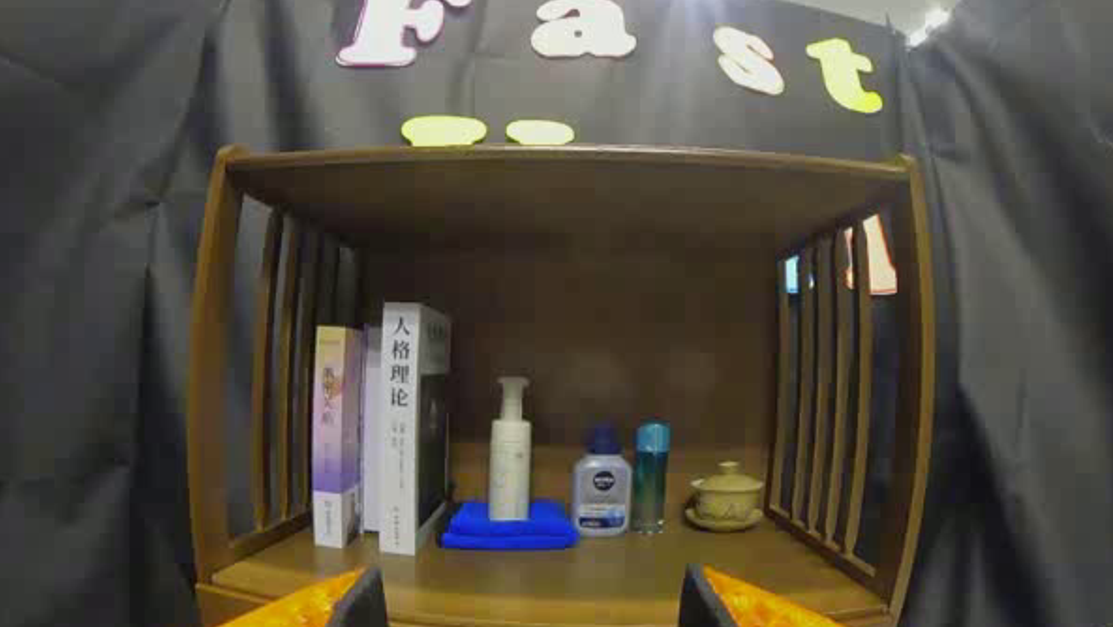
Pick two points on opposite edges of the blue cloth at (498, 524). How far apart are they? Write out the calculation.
Actual size ≈ 12.2 cm
Edge pixels: (449, 524), (573, 524)
Size in pixels = 573 - 449 = 124 px
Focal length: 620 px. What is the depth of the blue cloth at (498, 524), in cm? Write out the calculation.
Distance = focal length * actual size / size in pixels = 620 * 12.2 / 124 = 61.0 cm
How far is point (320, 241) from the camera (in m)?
0.632
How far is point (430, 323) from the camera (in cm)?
59.3
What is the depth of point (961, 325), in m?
1.084
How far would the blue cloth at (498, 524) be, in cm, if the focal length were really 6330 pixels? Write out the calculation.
Distance = focal length * actual size / size in pixels = 6330 * 12.2 / 124 = 622.8 cm
